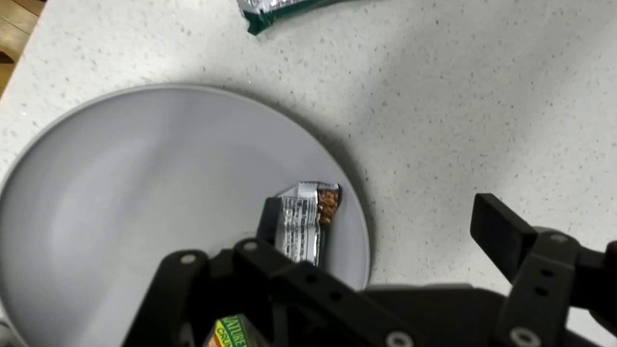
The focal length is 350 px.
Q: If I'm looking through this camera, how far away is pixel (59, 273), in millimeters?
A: It's roughly 257 millimeters from the lens.
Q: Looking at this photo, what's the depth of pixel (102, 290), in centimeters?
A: Pixel (102, 290) sits about 26.6 centimeters away.
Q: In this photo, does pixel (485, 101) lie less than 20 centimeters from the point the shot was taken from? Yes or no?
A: No.
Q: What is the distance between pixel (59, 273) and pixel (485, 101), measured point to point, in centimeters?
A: Roughly 33.9 centimeters in a straight line.
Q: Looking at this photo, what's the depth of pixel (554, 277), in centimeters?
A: I'd say 8.7 centimeters.
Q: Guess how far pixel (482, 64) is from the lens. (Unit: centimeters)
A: Around 25.6 centimeters.
